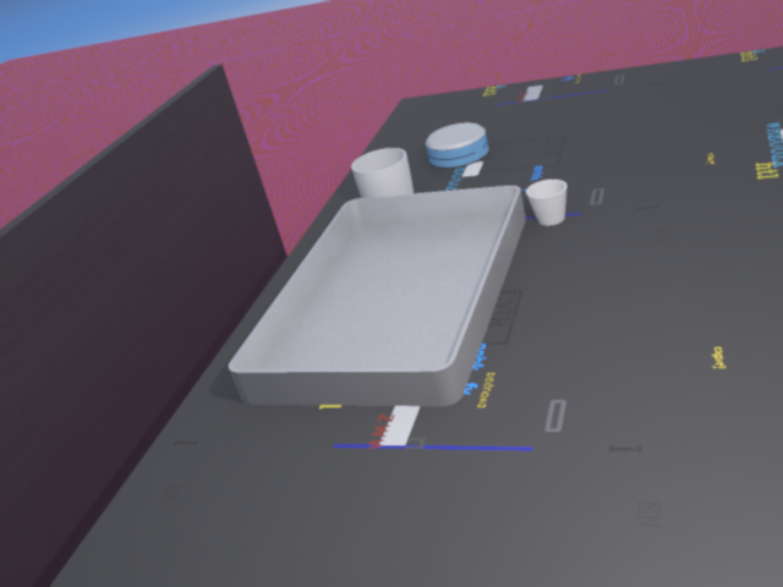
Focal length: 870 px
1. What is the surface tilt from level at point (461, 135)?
~1 deg
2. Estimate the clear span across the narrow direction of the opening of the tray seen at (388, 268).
~0.219 metres
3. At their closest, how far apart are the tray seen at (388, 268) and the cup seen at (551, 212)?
~0.008 metres
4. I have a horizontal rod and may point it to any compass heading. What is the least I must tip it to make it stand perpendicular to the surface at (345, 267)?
~90 deg
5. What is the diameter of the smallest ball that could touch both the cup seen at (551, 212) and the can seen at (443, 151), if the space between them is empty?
~0.199 metres
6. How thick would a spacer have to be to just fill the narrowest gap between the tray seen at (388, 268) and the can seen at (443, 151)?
~0.149 metres
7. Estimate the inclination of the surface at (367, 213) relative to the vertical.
~0 deg
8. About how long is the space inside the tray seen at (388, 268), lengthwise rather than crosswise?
~0.349 metres
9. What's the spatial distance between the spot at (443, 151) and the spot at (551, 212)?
~0.254 metres
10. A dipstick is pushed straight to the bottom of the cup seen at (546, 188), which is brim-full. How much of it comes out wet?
~0.037 metres
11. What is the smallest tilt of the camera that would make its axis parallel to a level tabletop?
~30 deg
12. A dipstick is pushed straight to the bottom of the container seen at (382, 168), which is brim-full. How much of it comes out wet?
~0.057 metres
